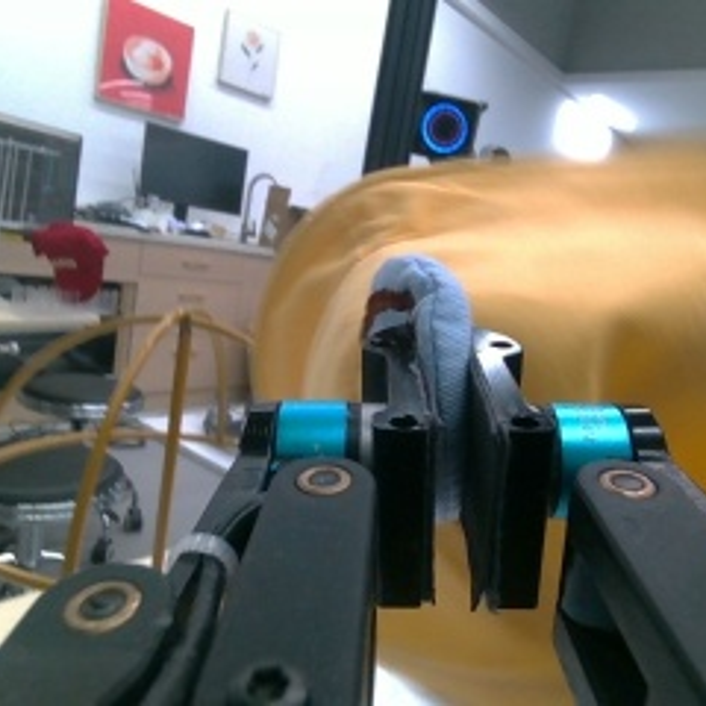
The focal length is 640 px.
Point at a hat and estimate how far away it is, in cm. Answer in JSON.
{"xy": [69, 242], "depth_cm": 159.2}
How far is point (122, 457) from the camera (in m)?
2.430
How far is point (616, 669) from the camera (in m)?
0.070
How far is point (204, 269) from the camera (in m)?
3.100
